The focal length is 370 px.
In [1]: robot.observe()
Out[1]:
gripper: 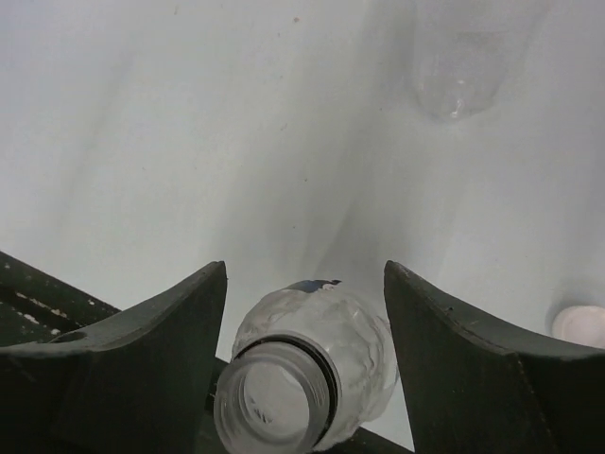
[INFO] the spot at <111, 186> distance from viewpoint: 11.3 inches
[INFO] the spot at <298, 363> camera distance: 3.8 inches
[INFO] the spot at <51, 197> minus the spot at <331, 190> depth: 1.9 inches
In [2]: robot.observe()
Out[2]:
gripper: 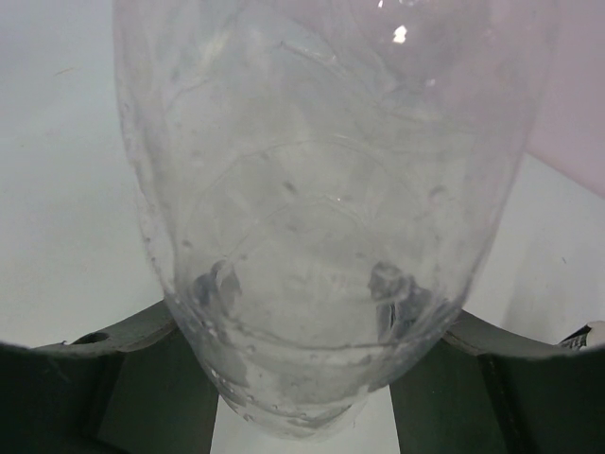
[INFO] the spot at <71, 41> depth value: 17.9 inches
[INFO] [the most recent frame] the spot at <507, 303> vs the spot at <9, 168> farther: the spot at <507, 303>
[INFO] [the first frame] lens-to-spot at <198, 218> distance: 10.5 inches
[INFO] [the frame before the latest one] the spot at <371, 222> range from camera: 9.4 inches
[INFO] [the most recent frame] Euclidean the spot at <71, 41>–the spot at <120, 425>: 21.3 inches
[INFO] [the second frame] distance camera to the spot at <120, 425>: 2.5 inches
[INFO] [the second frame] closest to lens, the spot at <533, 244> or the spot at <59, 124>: the spot at <59, 124>
